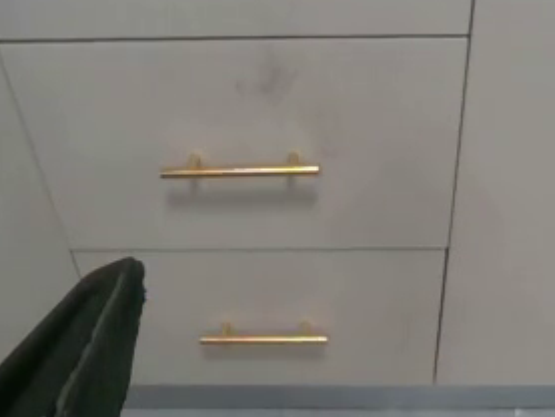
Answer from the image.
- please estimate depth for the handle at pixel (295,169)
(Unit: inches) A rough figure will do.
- 26 in
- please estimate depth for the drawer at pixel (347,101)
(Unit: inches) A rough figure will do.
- 24 in
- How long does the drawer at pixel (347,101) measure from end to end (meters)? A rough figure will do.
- 0.42 m
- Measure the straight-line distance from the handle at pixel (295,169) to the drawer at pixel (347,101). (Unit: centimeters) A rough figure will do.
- 9 cm
